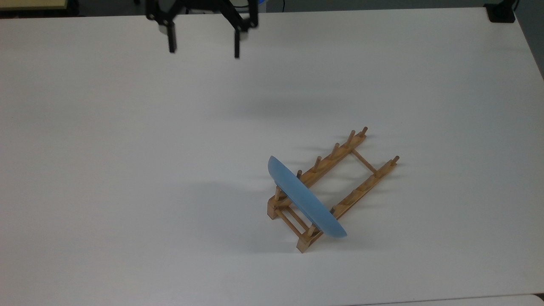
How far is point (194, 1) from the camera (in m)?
0.50
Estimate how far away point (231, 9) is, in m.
0.51
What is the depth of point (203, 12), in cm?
51.1
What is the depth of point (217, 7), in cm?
50.0
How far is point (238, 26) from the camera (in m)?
0.52
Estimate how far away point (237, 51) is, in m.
0.54
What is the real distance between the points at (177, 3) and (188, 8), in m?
0.02
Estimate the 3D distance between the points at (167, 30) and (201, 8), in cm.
5.8
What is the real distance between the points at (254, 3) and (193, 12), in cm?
8.4
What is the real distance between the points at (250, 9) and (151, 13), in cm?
13.4
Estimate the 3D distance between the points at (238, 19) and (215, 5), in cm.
3.6
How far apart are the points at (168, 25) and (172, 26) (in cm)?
0.5
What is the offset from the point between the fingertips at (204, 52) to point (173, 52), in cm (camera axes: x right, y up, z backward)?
-4.4, -0.1, 0.8
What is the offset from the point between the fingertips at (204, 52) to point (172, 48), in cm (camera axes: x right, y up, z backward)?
-4.3, 0.3, 1.3
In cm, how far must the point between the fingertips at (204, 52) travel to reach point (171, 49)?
4.7
